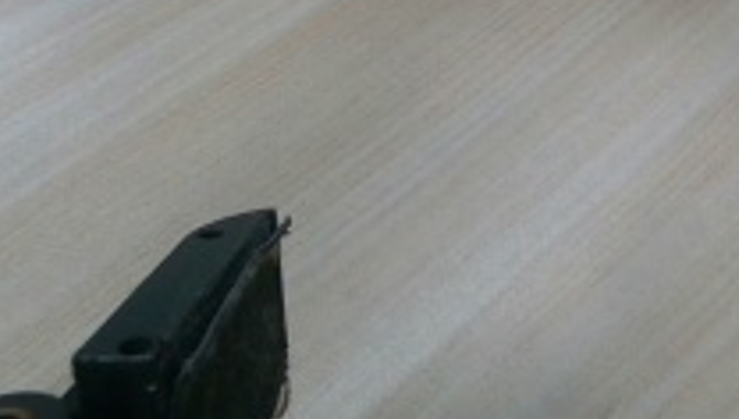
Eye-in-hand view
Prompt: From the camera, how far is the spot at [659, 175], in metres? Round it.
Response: 0.15

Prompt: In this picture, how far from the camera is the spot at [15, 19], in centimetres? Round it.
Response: 19

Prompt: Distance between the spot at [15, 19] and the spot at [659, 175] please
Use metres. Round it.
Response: 0.15

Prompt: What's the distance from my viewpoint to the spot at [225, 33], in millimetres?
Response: 181

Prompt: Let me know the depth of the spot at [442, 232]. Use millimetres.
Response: 149

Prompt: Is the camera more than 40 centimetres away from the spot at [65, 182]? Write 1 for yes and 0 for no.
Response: 0

